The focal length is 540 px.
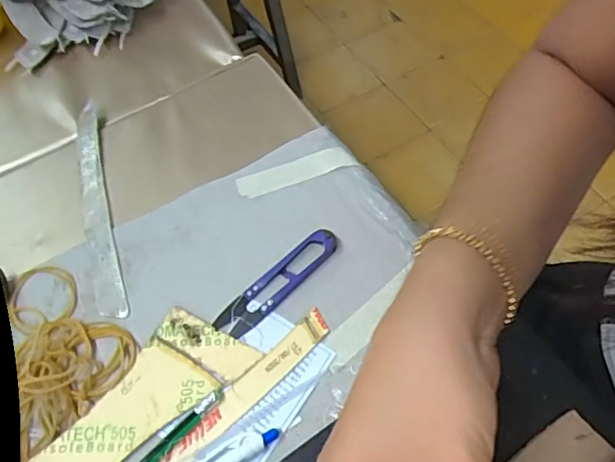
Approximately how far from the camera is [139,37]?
19.40 inches

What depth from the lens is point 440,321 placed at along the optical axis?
20.2cm

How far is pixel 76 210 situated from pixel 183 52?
18.1cm

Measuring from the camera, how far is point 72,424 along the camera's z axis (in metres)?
0.31

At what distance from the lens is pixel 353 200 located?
38.2 centimetres

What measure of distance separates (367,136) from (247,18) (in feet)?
1.47

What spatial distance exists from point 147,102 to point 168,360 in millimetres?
223

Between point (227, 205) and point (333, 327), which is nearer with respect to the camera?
point (333, 327)

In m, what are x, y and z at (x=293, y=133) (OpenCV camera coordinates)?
(-0.011, -0.077, 0.423)

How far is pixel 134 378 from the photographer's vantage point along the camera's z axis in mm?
319

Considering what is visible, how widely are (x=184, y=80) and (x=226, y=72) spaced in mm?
36

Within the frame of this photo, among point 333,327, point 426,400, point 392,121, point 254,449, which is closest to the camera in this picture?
point 426,400

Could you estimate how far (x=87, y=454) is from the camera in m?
0.30

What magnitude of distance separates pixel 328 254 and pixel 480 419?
0.18 meters

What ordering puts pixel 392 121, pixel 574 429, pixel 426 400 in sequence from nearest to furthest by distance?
pixel 426 400 < pixel 574 429 < pixel 392 121

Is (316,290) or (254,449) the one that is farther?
(316,290)

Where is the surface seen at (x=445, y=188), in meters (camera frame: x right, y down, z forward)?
(0.323, -0.100, 1.269)

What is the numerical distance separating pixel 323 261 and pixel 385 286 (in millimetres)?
43

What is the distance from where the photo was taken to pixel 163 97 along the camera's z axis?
44.5 centimetres

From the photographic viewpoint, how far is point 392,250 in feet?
1.19

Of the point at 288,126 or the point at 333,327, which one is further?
the point at 288,126

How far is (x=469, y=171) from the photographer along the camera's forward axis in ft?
0.89

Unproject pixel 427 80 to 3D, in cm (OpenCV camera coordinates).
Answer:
(32.4, -40.7, 146.5)
